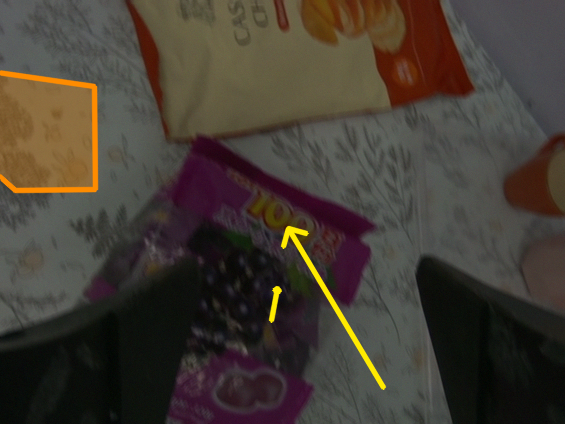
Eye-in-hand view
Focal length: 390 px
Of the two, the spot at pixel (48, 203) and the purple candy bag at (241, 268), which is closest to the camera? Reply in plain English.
Of the spot at pixel (48, 203) and the purple candy bag at (241, 268), the one in front from the camera's view is the purple candy bag at (241, 268).
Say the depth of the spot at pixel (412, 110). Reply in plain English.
The distance from the camera to the spot at pixel (412, 110) is 356 millimetres.
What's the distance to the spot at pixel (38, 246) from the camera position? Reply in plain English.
From where the picture was taken, the spot at pixel (38, 246) is about 240 millimetres away.
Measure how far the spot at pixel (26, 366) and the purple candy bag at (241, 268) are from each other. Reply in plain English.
The segment joining the spot at pixel (26, 366) and the purple candy bag at (241, 268) has a length of 143 millimetres.
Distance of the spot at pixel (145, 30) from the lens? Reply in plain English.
The distance from the camera to the spot at pixel (145, 30) is 269 millimetres.
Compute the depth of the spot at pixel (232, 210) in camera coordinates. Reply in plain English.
The spot at pixel (232, 210) sits 206 millimetres from the camera.
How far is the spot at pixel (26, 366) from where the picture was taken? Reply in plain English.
From where the picture was taken, the spot at pixel (26, 366) is about 63 millimetres away.
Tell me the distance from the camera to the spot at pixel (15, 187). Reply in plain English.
The spot at pixel (15, 187) lies at roughly 241 millimetres from the camera.
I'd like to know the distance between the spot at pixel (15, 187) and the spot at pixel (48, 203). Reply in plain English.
The Euclidean distance from the spot at pixel (15, 187) to the spot at pixel (48, 203) measures 19 millimetres.
